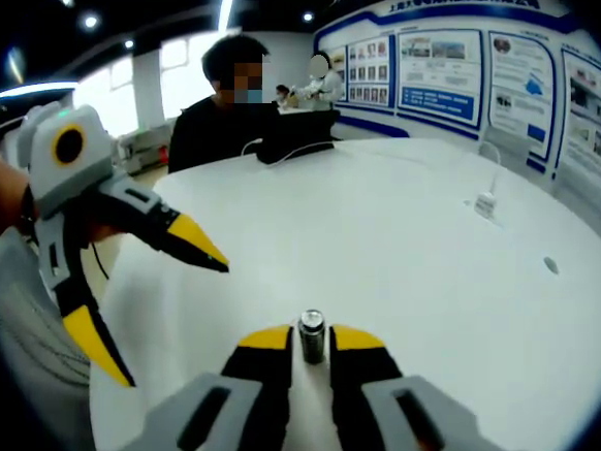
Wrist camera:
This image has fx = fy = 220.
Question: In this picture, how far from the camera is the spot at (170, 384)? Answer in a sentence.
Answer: The z-distance from the camera to the spot at (170, 384) is 112 mm.

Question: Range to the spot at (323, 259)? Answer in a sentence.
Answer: From the lens, the spot at (323, 259) is about 229 mm away.

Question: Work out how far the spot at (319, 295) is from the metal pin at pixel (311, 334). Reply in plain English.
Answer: Straight-line distance, the spot at (319, 295) to the metal pin at pixel (311, 334): 84 mm.

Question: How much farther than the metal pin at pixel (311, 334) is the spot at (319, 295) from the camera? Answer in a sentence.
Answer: From the viewpoint, the spot at (319, 295) is farther than the metal pin at pixel (311, 334) by approximately 83 mm.

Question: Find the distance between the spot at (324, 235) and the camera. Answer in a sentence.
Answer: Along the camera's viewing axis, the spot at (324, 235) is 263 mm out.

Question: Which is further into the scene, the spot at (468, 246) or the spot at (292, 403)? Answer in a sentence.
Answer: In this photo, of the spot at (468, 246) and the spot at (292, 403), the more distant one is the spot at (468, 246).

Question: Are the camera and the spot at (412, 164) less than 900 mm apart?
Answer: yes

